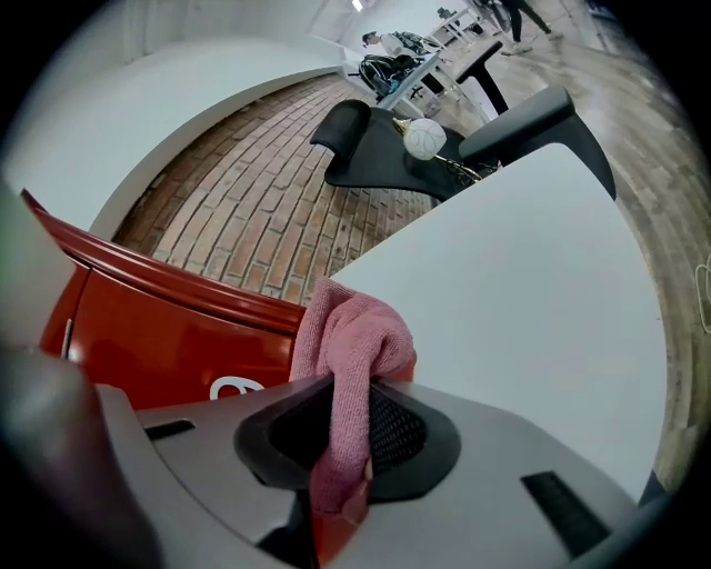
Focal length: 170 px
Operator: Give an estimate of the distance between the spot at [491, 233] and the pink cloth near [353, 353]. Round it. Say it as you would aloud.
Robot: Eighteen centimetres
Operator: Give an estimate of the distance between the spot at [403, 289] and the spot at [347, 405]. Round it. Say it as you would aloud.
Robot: Eighteen centimetres
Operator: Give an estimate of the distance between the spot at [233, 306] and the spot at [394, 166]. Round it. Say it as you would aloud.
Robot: Sixty-six centimetres
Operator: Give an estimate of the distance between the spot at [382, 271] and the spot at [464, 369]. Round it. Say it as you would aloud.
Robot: Twenty centimetres
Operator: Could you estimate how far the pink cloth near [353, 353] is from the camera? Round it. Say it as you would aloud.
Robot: Ten centimetres
